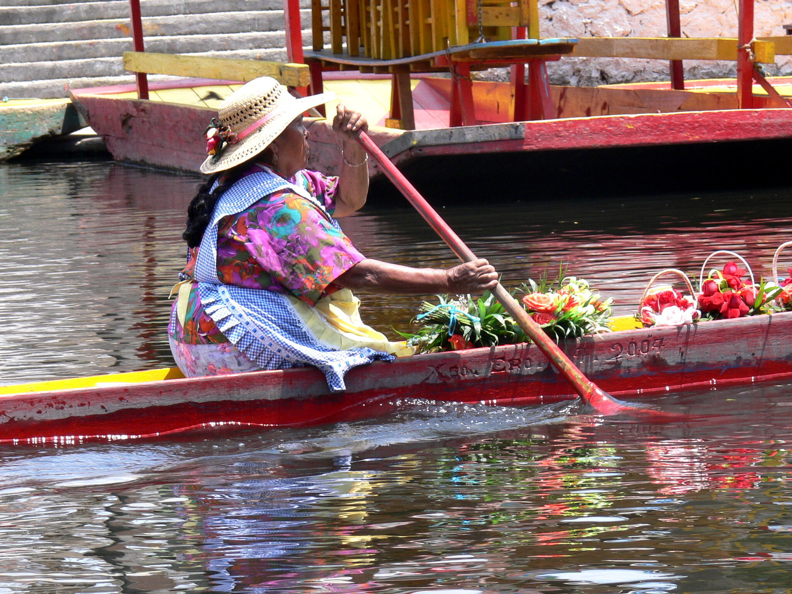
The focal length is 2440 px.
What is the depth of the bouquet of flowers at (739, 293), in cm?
924.2
